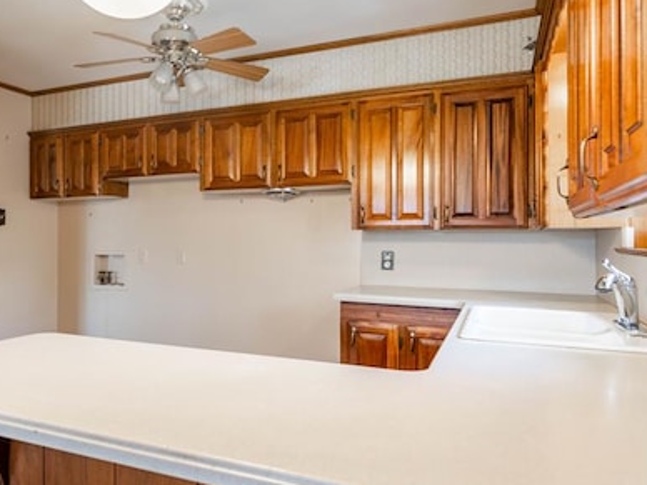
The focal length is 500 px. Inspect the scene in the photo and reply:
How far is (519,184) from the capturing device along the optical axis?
305 cm

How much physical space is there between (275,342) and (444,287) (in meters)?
1.24

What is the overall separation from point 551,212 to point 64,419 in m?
2.50

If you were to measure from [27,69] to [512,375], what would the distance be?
380 cm

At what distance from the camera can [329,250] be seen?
3.63m

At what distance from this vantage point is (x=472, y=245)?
342 centimetres

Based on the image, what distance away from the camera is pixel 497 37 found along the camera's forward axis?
3.11 meters

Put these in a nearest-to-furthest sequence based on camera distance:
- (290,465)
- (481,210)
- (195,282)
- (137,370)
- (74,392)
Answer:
(290,465) → (74,392) → (137,370) → (481,210) → (195,282)

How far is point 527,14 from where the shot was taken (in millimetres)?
3029

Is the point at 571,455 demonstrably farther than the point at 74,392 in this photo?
No

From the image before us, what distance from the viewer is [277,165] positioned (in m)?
3.41

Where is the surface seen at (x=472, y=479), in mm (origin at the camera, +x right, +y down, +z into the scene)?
(184, 302, 682)

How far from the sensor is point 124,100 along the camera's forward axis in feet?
12.6

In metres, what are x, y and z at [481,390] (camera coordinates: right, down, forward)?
(0.31, 0.30, 1.09)

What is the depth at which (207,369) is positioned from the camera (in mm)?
1130

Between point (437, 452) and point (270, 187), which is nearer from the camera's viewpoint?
point (437, 452)

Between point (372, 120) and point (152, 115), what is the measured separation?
1.70m

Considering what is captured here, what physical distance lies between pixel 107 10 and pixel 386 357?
2333 mm

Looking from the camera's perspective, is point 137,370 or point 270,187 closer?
point 137,370

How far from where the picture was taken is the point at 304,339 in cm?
367

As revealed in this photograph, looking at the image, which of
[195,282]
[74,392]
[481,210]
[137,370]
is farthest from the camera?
[195,282]

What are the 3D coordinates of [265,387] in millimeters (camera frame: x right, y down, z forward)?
(-120, 293, 1008)

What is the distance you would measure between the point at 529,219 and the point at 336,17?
1588 mm
